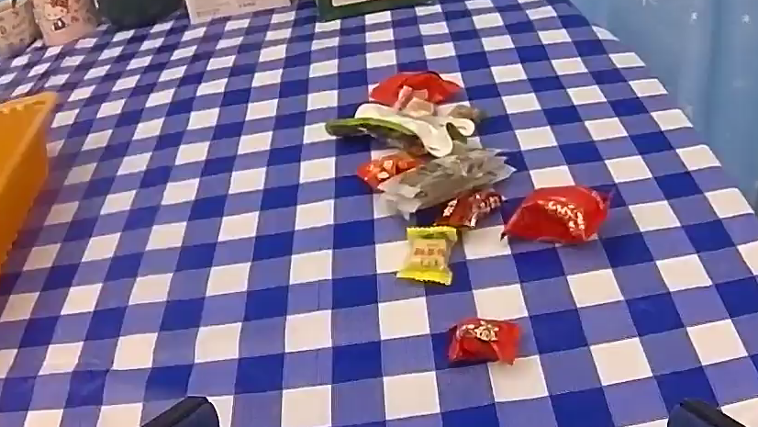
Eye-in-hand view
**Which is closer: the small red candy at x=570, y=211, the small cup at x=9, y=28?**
the small red candy

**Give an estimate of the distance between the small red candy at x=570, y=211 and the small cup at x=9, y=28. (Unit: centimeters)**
about 83.2cm

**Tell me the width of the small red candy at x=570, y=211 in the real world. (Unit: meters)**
about 0.034m

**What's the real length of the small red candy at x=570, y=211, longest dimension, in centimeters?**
about 5.4cm

